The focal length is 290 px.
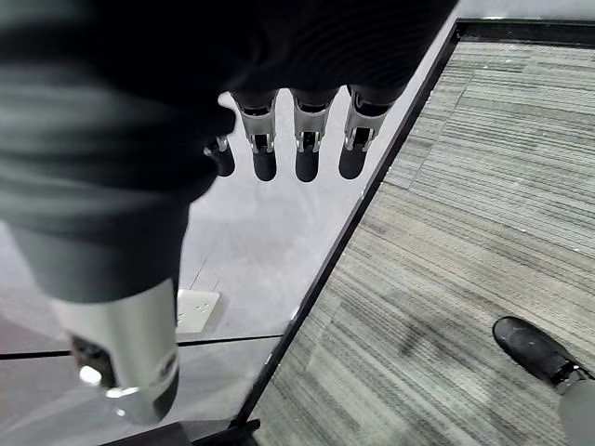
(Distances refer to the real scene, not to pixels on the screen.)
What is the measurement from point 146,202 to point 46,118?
0.021m

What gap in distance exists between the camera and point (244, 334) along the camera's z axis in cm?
66.9

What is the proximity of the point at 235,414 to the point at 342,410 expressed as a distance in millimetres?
298

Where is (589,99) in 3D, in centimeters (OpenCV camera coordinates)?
(61.1, -27.1, 57.3)

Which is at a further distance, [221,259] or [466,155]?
[466,155]

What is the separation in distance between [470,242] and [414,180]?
0.199 metres

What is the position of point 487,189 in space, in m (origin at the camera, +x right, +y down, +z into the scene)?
(0.446, -0.103, 0.642)

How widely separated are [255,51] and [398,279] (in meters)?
0.709

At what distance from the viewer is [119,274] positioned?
0.216 ft

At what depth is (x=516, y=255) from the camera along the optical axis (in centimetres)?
58.4

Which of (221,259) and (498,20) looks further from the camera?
(498,20)

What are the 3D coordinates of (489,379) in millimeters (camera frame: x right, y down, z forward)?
(392, 270, 558)

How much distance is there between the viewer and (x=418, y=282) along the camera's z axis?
2.200ft

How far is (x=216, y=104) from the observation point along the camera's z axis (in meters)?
0.067

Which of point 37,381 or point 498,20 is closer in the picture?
point 37,381

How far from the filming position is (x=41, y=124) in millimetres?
50

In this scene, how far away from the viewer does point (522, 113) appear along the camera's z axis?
64.0cm

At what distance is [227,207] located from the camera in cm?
48.4

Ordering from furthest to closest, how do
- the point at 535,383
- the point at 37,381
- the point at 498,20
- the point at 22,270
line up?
the point at 498,20, the point at 535,383, the point at 37,381, the point at 22,270

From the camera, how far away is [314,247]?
2.294 ft

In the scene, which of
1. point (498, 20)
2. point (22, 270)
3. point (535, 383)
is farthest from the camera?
point (498, 20)

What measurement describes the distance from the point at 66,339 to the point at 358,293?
59.3cm

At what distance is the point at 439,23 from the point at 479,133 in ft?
2.495
